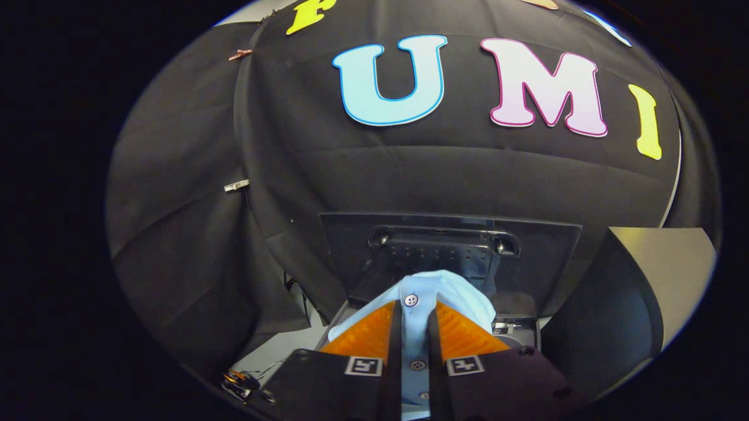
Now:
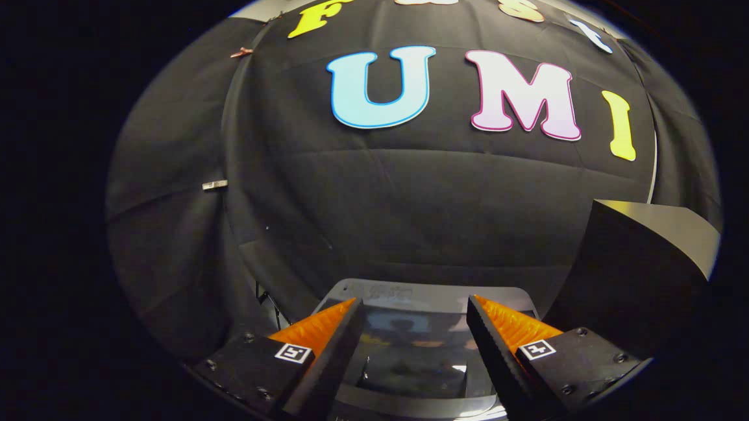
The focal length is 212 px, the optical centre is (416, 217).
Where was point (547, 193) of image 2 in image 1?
[568, 191]
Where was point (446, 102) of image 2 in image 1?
[463, 95]
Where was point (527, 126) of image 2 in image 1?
[551, 121]
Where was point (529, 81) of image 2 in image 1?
[552, 72]
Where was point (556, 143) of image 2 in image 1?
[581, 139]
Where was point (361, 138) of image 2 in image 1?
[377, 135]
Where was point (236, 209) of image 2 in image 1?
[260, 206]
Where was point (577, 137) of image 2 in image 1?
[603, 133]
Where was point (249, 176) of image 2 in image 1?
[269, 174]
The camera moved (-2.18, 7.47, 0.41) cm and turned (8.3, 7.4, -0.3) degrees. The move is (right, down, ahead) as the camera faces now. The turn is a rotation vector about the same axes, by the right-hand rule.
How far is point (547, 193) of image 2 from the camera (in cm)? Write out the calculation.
Same point in image 1: (568, 191)
Lens distortion: too large to triangulate
Depth by eye ≈ 54.1 cm
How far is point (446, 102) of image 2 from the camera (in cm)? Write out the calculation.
Same point in image 1: (463, 95)
Lens distortion: too large to triangulate
Depth by eye ≈ 48.5 cm
